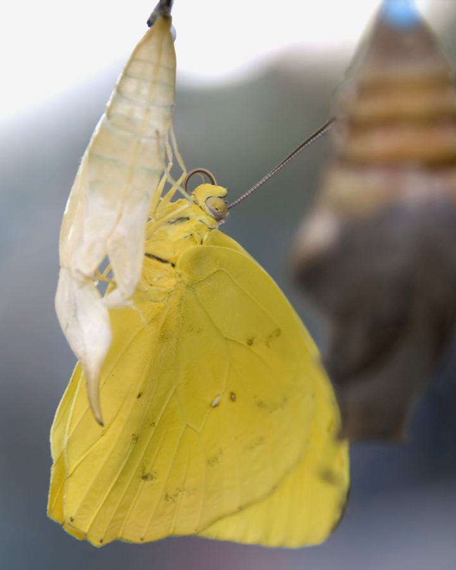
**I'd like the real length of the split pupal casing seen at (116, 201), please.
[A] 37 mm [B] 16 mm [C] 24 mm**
[A]

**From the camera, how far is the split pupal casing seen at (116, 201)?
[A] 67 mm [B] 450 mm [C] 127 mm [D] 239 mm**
[A]

